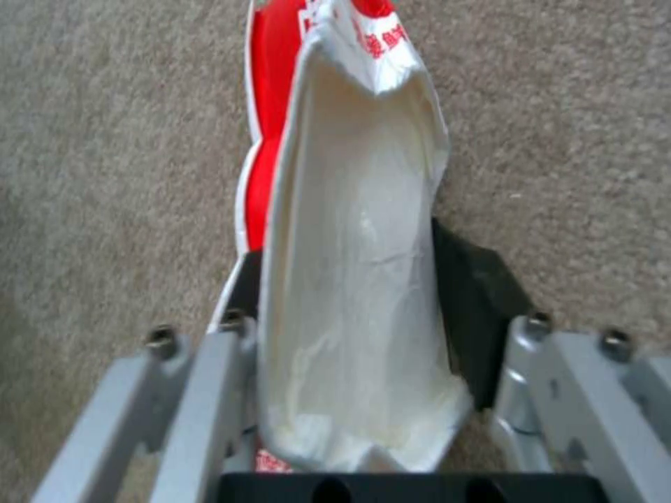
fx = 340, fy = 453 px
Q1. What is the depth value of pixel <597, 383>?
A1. The depth is 2.4in.

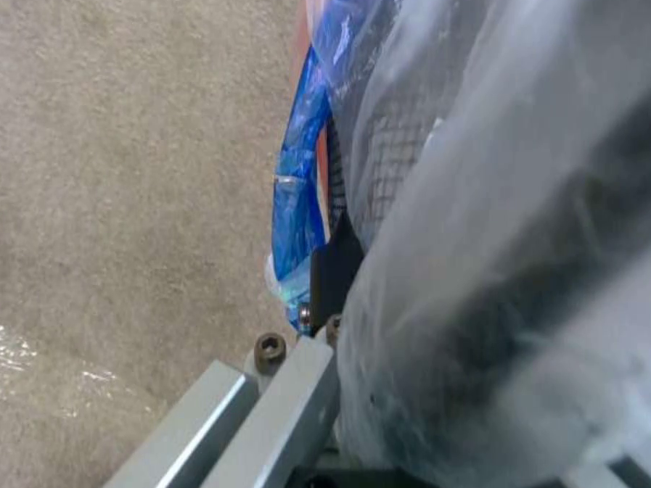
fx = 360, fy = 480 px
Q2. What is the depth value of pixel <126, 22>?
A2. The depth is 11.5in.

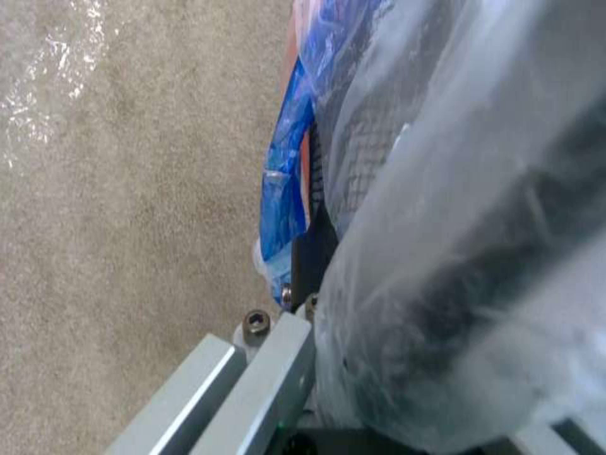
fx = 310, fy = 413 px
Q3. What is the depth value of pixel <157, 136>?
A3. The depth is 12.3in.

